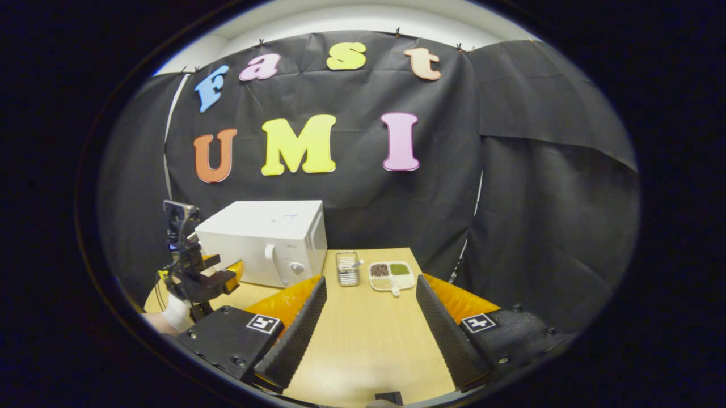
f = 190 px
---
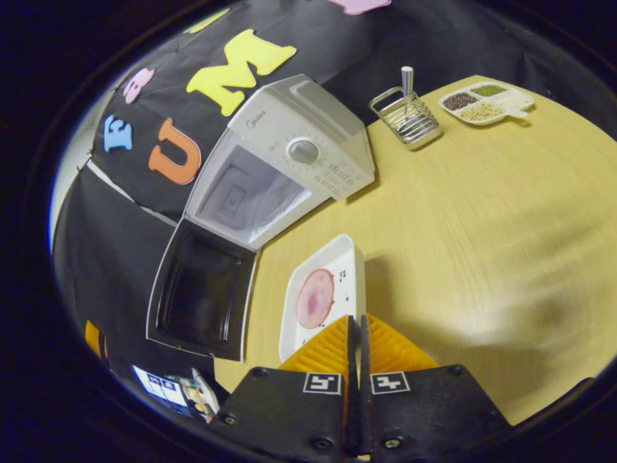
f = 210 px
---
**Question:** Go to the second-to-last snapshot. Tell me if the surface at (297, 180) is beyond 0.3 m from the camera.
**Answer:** yes

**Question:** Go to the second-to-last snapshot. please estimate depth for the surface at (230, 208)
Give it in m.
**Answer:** 0.625 m

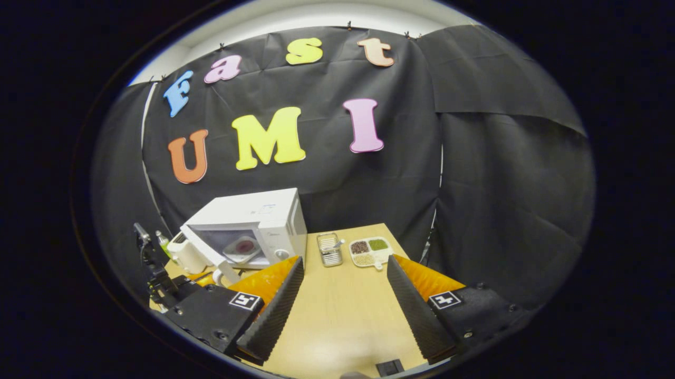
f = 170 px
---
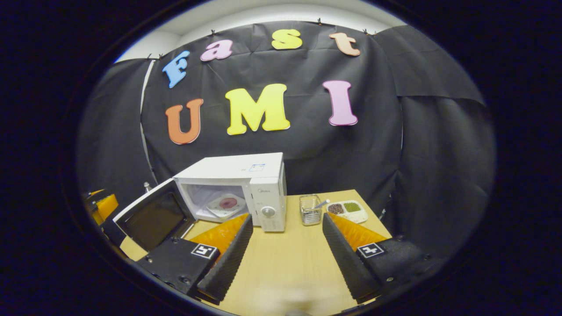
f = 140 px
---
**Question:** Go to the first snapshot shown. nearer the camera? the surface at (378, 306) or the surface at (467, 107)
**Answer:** the surface at (378, 306)

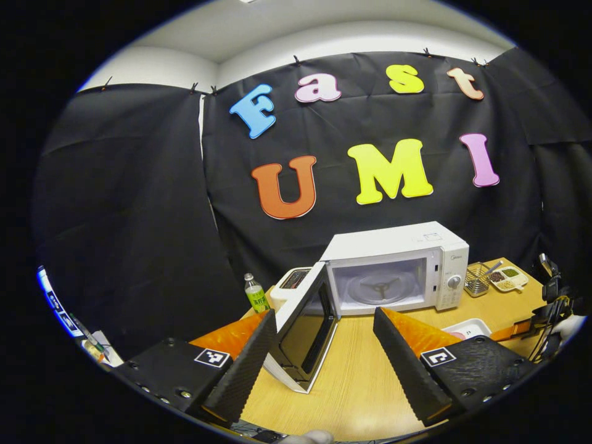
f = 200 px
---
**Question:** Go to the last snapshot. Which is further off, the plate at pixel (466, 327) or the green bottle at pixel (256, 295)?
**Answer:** the green bottle

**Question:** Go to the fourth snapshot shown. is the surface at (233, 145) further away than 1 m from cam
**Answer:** no

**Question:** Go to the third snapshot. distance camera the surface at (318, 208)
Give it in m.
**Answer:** 0.875 m

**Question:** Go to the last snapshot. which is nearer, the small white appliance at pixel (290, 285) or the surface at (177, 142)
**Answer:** the small white appliance at pixel (290, 285)

